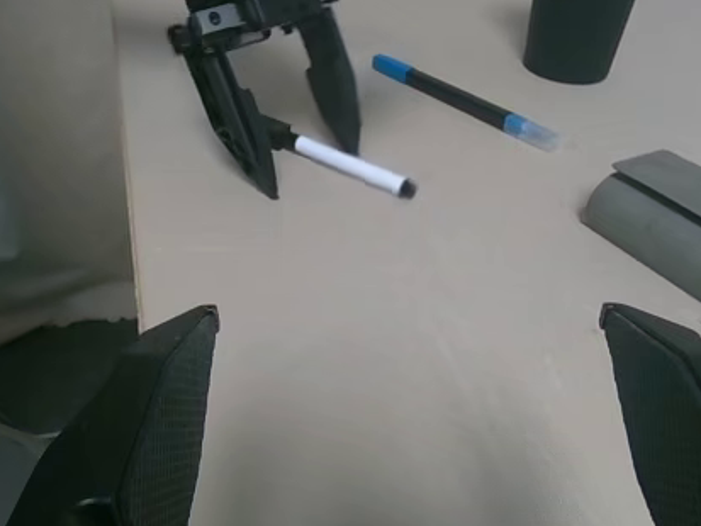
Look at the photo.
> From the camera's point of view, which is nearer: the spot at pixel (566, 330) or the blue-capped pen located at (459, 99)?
the spot at pixel (566, 330)
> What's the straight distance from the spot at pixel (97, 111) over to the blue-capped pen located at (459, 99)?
approx. 86.1 cm
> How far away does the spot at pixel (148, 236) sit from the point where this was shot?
approx. 31.2 cm
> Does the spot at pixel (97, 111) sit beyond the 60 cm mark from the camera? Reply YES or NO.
YES
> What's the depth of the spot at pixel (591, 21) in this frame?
approx. 45.3 cm
